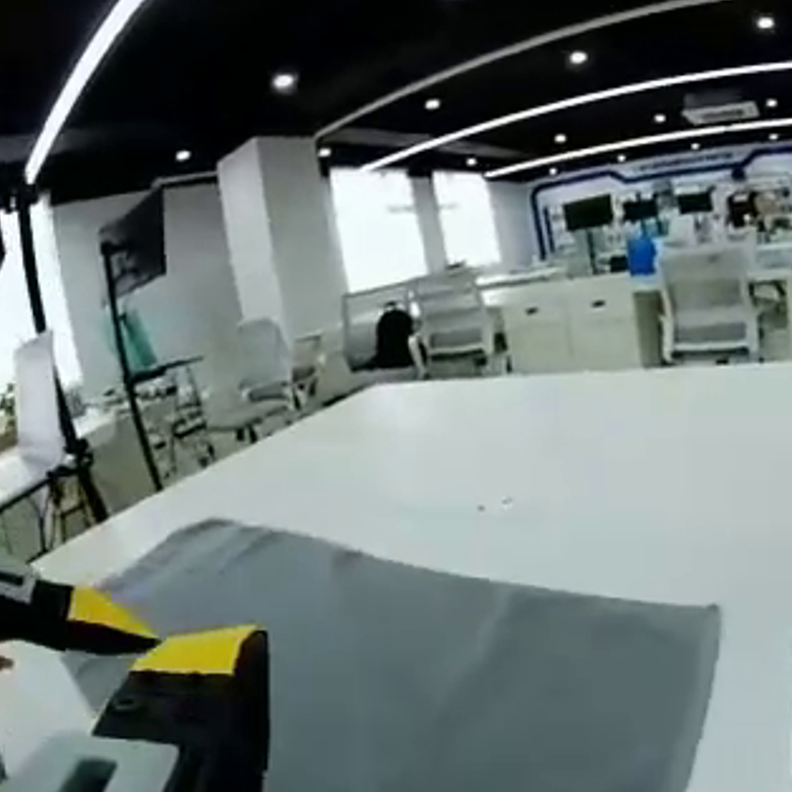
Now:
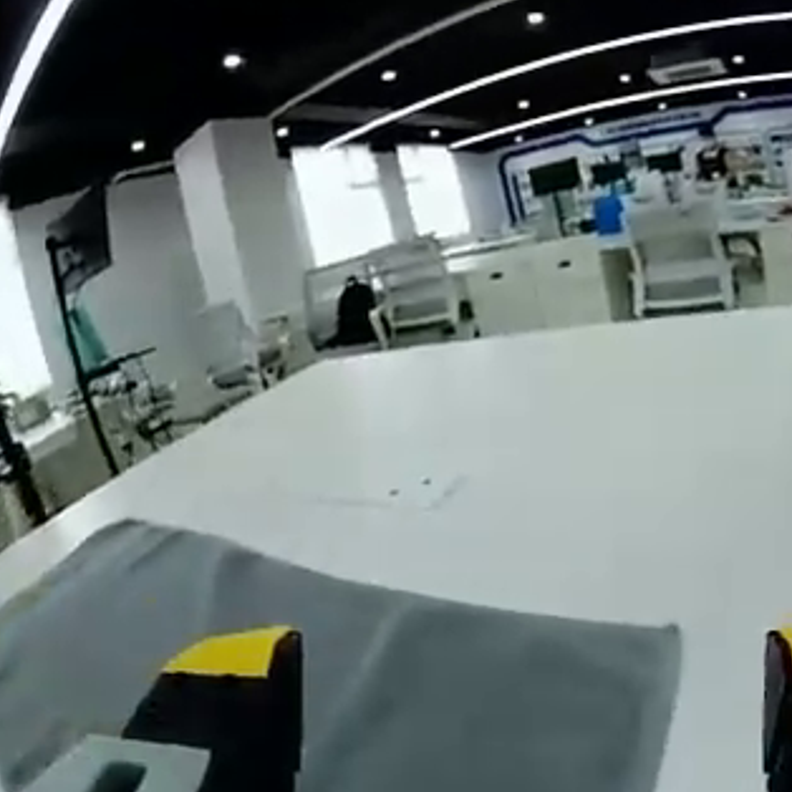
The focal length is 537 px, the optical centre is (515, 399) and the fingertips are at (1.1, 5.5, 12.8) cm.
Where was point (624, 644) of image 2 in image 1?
[675, 618]
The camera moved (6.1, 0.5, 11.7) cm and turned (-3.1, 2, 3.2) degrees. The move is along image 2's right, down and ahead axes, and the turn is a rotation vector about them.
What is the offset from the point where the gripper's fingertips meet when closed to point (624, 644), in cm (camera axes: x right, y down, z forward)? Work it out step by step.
Match in image 1: (675, 618)
Lens distortion: too large to triangulate
Estimated depth ≈ 27.1 cm
Right of the camera ≈ 6.0 cm
Down from the camera ≈ 13.6 cm
From the fingertips = (right, down, depth) - fingertips = (6.0, 13.6, 27.1) - (1.1, 5.5, 12.8) = (4.9, 8.1, 14.3) cm
Would the fingertips close on that exact spot? no
